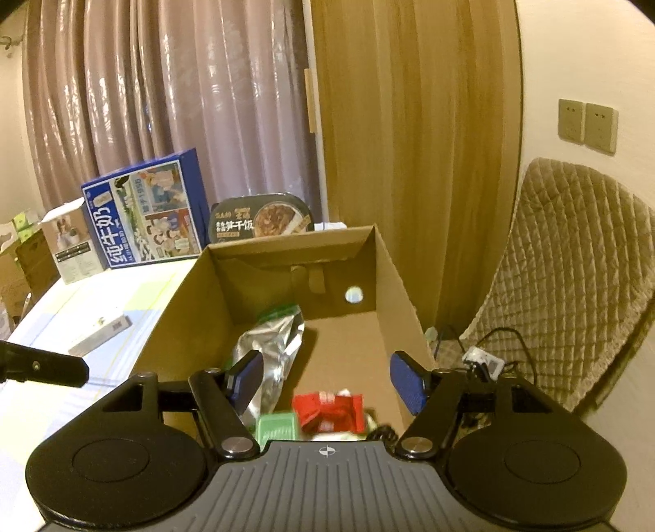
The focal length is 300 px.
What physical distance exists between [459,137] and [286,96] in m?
0.917

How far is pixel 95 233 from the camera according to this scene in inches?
22.34

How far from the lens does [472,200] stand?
69.4 centimetres

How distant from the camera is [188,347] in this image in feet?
0.940

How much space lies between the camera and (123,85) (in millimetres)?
1046

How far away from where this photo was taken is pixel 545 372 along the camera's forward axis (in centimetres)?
49.0

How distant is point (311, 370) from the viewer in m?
0.351

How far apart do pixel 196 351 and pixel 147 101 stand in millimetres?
1451

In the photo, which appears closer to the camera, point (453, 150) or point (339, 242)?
point (339, 242)

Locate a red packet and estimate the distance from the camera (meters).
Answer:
(330,411), 0.248 meters

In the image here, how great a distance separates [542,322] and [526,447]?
2.052 feet

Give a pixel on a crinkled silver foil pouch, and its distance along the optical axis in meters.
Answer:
(270, 348), 0.334 meters

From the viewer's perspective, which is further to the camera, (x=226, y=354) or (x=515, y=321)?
(x=515, y=321)

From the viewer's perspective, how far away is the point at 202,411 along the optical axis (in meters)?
0.070

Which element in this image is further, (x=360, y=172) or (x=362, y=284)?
(x=360, y=172)

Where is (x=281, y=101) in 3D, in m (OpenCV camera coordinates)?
(-0.200, -0.825, 1.205)

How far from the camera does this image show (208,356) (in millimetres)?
329

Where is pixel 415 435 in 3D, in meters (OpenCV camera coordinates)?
(0.020, 0.034, 0.060)

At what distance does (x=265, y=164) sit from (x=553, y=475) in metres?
1.511
